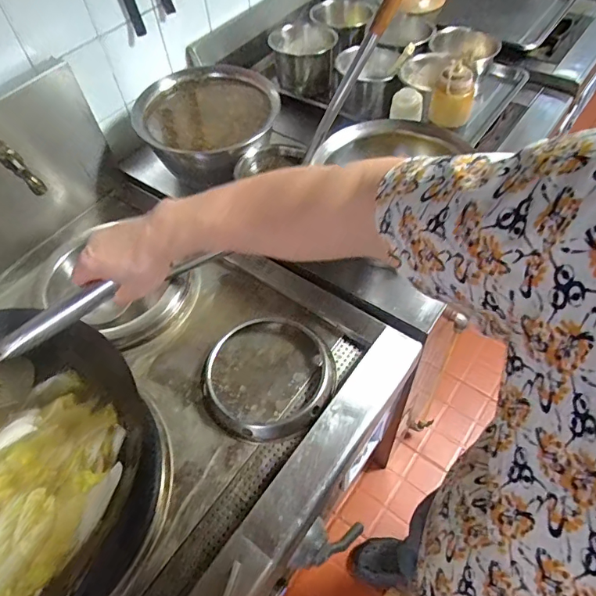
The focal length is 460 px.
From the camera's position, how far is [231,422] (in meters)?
0.723

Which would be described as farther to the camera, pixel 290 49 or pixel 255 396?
pixel 290 49

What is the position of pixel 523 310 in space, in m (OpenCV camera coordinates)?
(0.133, 0.007, 0.271)

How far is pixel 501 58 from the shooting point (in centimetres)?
110.9

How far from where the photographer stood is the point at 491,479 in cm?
30.3

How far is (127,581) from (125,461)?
167 millimetres

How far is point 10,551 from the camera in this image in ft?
1.840

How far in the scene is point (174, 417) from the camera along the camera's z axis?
753 millimetres

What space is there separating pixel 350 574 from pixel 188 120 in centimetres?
121.6

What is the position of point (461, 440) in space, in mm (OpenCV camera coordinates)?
(525, 457, 1480)

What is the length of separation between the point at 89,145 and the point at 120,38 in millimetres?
231

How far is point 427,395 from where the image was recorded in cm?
153.4

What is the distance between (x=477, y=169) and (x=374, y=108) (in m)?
0.866

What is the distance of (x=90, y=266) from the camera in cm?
48.4

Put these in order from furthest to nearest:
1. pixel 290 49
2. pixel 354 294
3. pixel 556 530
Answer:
pixel 290 49 > pixel 354 294 > pixel 556 530

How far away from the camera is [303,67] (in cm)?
107.3

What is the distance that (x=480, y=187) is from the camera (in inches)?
11.59

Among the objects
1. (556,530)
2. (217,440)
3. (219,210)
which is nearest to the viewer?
(556,530)

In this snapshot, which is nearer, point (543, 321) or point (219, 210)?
point (543, 321)

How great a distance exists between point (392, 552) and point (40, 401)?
3.296 feet

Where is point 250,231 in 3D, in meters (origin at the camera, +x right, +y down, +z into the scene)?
(-0.046, -0.065, 0.447)

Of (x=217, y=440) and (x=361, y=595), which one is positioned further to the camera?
(x=361, y=595)

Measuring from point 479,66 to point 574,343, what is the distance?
1.047 meters
